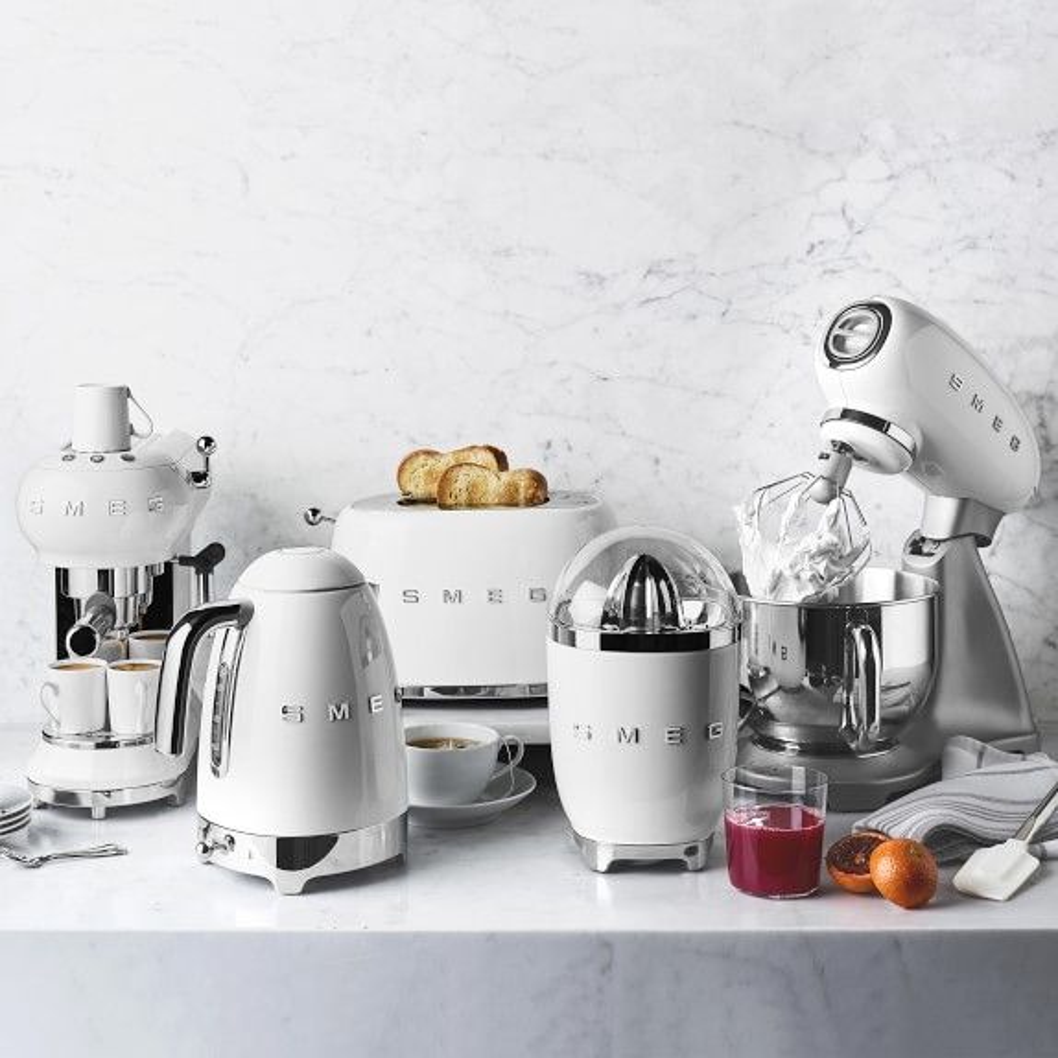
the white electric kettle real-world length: 0.27 meters
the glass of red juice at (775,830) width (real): 0.08 meters
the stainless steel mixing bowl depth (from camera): 2.11 meters
